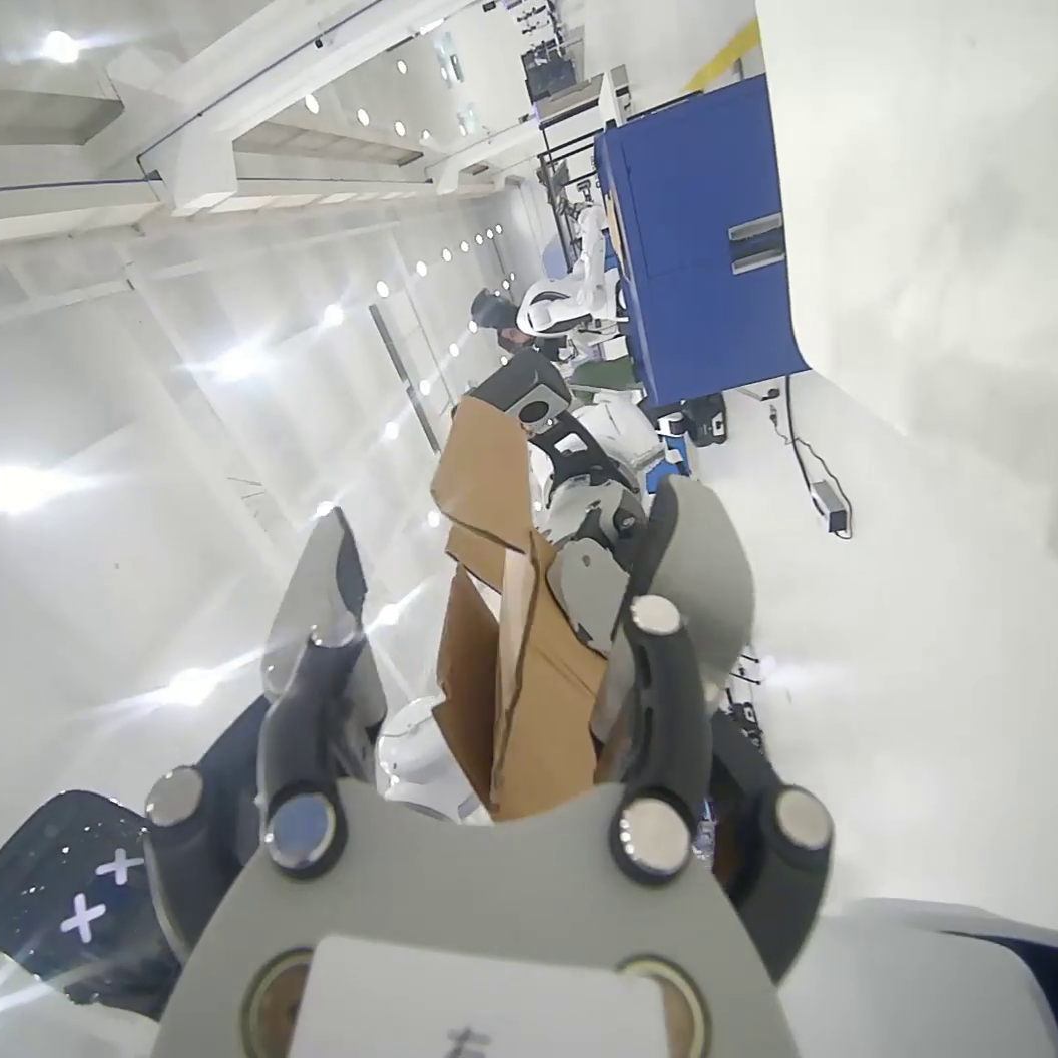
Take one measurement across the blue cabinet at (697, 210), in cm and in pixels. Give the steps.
Real size ≈ 61.3 cm
Endpoints: (678, 102), (729, 389)
Apparent size = √((729 - 678)² + (389 - 102)²) = 291 px
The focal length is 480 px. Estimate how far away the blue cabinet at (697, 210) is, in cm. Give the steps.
Depth = focal length × real size / apparent size = 480 × 61.3 / 291 = 101.1 cm
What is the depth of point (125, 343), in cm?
376.4
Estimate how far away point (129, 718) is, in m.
3.267
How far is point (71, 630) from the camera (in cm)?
312.5
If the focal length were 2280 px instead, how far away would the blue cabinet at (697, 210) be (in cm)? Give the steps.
Depth = focal length × real size / apparent size = 2280 × 61.3 / 291 = 480.3 cm
